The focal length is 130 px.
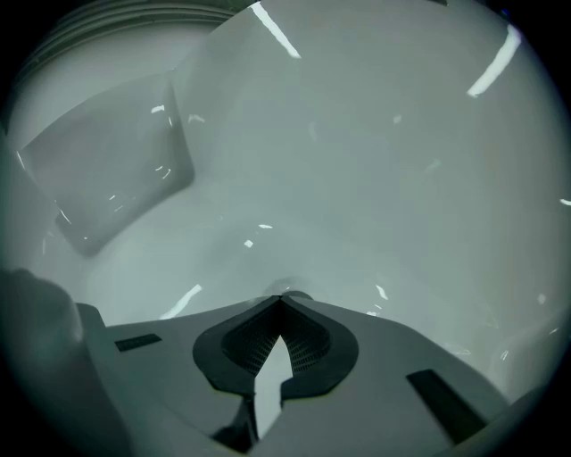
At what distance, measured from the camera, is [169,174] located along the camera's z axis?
0.368m

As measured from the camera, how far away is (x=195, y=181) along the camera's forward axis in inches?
15.53

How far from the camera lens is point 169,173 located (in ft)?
1.211
